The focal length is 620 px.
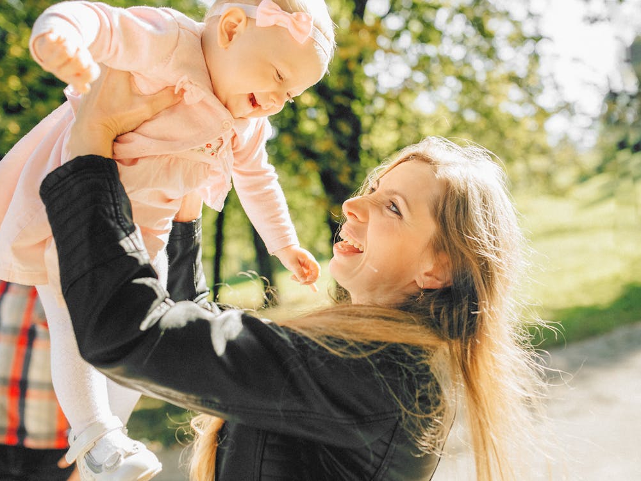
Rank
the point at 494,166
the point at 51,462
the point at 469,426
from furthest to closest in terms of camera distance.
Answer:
1. the point at 51,462
2. the point at 494,166
3. the point at 469,426

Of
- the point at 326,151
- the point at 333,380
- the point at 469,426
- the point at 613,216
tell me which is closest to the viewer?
the point at 333,380

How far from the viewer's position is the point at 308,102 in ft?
17.8

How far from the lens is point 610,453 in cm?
491

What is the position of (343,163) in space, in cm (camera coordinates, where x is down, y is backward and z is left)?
(-65, -521, -19)

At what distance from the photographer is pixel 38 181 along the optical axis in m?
1.34

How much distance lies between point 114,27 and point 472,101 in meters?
5.36

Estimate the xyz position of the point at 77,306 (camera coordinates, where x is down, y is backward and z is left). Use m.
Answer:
(0.11, -1.06, 0.41)

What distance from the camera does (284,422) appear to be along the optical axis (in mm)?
1181

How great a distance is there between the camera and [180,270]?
5.67 feet

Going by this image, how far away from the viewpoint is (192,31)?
4.54 ft

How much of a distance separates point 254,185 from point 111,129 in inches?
20.4

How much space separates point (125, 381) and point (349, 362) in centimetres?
42

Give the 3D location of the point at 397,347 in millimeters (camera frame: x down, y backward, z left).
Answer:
(230, -1338, -165)

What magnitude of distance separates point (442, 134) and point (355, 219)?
14.7 feet

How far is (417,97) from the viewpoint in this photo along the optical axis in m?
5.97

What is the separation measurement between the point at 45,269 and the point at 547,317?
8730mm

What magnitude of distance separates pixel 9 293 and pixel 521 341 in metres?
2.15

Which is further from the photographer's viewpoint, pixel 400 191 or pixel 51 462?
pixel 51 462

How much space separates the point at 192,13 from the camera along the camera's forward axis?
18.6ft

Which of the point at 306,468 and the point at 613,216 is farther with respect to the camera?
the point at 613,216

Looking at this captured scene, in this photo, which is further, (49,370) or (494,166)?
(49,370)

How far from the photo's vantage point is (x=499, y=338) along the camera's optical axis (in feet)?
5.09
